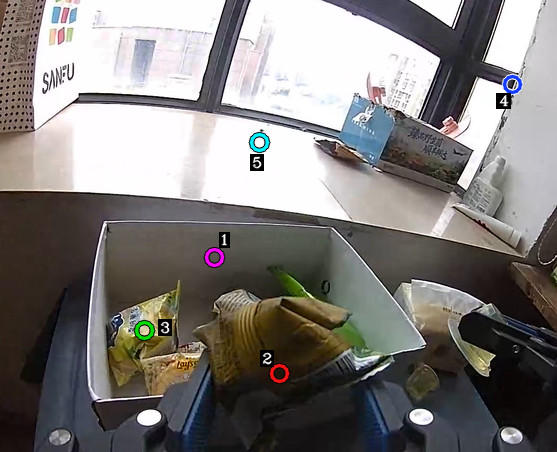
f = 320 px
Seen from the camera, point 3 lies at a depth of 259 millimetres.
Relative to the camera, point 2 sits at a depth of 91 millimetres.
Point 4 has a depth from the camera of 707 millimetres.
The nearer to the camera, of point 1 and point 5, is point 1.
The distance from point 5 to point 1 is 366 millimetres.
